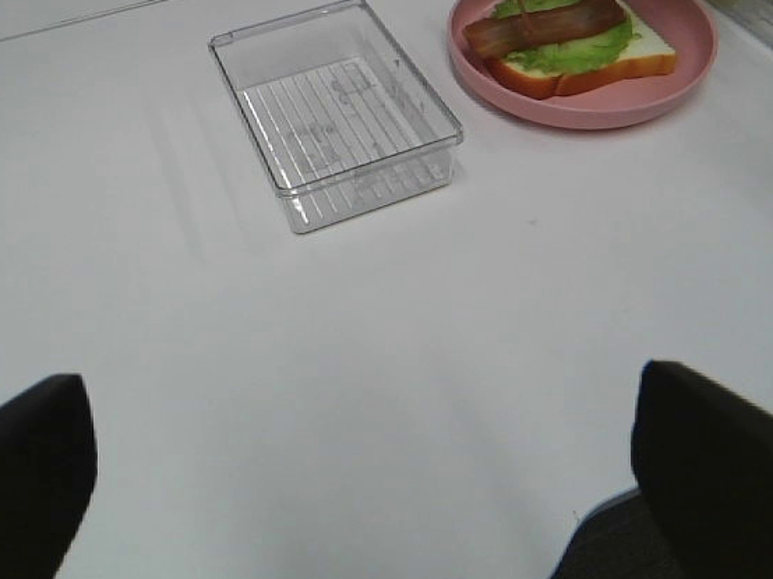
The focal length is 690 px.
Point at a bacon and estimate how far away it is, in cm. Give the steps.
Position in the image: (491, 38)
Endpoints: (470, 43), (620, 7)
Apparent size = √((620 − 470)² + (43 − 7)²) = 154 px
True size ≈ 12.6 cm
Depth = focal length × true size ÷ apparent size = 690 × 12.6 ÷ 154 = 56.5 cm
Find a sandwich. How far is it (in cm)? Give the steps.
Position in the image: (578, 41)
Endpoints: (480, 58), (644, 22)
Apparent size = √((644 − 480)² + (58 − 22)²) = 168 px
True size ≈ 13.9 cm
Depth = focal length × true size ÷ apparent size = 690 × 13.9 ÷ 168 = 57.1 cm
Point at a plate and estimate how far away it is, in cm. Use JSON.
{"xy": [624, 103], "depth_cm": 53.5}
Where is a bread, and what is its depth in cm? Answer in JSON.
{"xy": [646, 56], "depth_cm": 53.9}
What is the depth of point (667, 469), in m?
0.110
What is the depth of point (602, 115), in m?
0.500
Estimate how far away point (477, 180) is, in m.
0.497
